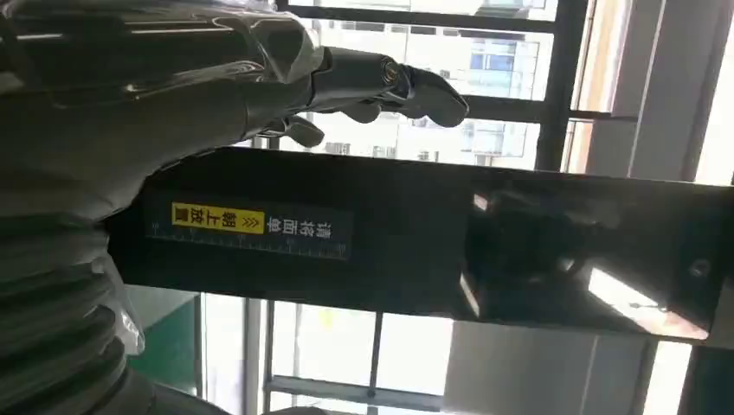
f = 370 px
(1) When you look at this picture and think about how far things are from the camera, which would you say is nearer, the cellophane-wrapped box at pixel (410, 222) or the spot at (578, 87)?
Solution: not in this picture
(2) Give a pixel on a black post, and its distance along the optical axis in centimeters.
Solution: (432, 241), 33 cm
